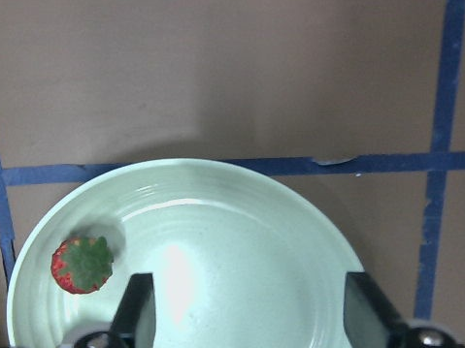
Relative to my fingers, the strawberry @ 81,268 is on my left.
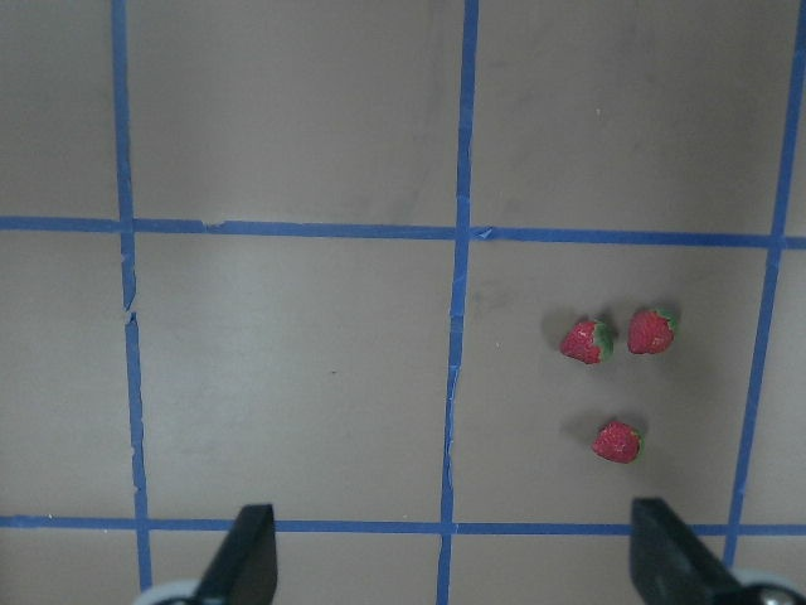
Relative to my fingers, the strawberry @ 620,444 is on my right.
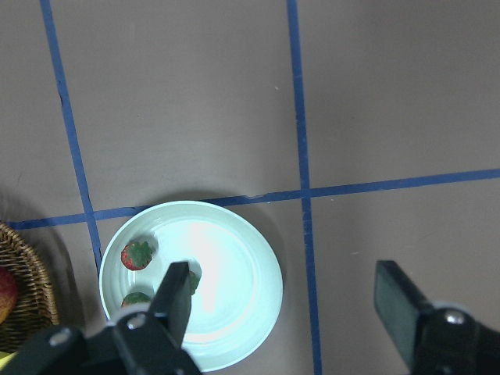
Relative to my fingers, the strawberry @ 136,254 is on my left.
